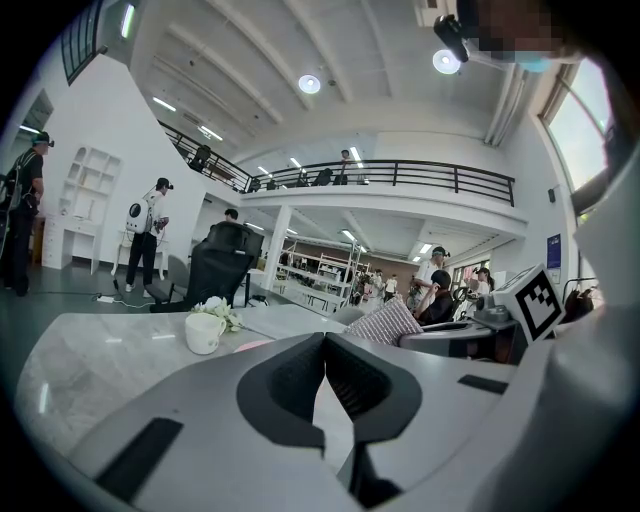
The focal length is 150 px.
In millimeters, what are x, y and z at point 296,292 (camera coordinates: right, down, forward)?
(-657, 852, 3709)

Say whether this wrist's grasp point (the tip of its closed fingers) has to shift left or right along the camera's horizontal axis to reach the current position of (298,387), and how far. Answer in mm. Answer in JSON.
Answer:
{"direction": "left", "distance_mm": 22}

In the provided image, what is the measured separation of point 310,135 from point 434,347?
504.4cm

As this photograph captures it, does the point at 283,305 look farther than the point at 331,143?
No

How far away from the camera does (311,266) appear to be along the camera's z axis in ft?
14.502

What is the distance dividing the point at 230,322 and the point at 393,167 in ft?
12.058

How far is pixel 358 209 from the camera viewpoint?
9.686 feet

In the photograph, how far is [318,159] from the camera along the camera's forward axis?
394.4 centimetres

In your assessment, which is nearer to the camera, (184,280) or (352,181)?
(184,280)

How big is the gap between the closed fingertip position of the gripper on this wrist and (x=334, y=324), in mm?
807

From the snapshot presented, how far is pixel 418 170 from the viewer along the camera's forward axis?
8.279 ft

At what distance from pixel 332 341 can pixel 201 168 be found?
5.688 meters

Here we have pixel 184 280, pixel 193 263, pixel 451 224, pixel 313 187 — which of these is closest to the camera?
pixel 193 263

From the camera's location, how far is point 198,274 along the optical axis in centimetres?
67.5

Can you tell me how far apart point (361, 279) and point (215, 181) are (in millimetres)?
5731

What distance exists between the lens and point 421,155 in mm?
2564

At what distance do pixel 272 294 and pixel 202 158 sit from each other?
14.992 feet

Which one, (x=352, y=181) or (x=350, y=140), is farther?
(x=350, y=140)

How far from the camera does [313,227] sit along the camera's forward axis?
197.16 inches

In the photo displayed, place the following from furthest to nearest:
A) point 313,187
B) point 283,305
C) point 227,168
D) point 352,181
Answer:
point 227,168 > point 313,187 > point 352,181 > point 283,305

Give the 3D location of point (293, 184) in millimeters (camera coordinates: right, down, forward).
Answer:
(-844, -2155, 4070)

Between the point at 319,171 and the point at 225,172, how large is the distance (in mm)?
3150

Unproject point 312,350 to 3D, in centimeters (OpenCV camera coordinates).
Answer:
(-0.7, 5.9, 8.9)

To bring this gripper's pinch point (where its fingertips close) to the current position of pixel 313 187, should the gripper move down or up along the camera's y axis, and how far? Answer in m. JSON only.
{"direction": "up", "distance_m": 1.747}

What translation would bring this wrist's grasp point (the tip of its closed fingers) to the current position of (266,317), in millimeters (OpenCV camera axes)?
(-285, 238, 583)

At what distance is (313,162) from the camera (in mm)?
4020

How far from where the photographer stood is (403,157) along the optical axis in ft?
8.992
